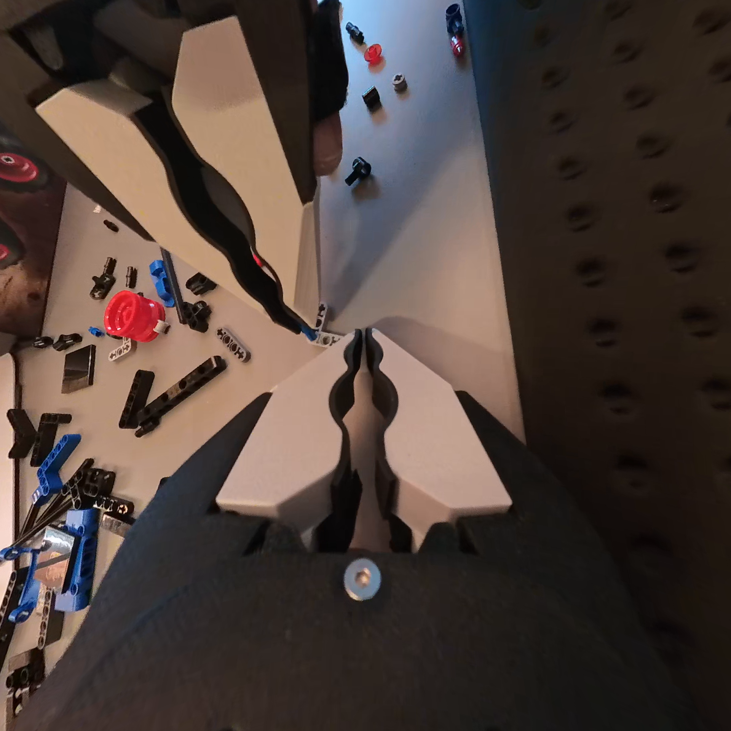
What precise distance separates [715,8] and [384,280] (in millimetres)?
147

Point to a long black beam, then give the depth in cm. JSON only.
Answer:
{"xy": [182, 389], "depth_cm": 18.3}

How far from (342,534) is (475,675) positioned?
108mm

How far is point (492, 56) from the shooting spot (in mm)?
141

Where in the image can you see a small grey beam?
[323, 312]

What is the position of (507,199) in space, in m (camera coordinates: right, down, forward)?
(0.060, -0.070, 0.129)

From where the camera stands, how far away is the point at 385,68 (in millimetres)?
183

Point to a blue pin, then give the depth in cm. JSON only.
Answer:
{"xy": [311, 333], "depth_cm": 15.6}

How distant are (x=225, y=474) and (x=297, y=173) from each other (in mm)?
83

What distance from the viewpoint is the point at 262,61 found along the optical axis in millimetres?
71

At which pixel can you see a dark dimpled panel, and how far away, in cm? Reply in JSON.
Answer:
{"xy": [613, 316], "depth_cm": 10.1}

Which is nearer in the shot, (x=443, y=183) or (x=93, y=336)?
(x=443, y=183)

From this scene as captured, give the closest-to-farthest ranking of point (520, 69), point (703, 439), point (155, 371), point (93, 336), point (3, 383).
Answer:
1. point (703, 439)
2. point (520, 69)
3. point (155, 371)
4. point (93, 336)
5. point (3, 383)

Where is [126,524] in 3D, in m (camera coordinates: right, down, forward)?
(-0.139, 0.093, 0.179)

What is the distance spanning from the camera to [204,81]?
0.244 ft

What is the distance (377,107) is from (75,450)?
12.01 inches

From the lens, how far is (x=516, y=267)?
0.123 meters

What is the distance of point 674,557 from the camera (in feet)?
0.278

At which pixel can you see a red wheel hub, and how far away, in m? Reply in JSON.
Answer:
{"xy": [132, 320], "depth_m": 0.194}

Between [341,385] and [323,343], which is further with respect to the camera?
[323,343]

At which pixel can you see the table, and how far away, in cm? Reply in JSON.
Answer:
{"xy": [395, 237], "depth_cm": 15.9}

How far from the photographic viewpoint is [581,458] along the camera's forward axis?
99 millimetres

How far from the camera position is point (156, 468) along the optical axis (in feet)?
0.620
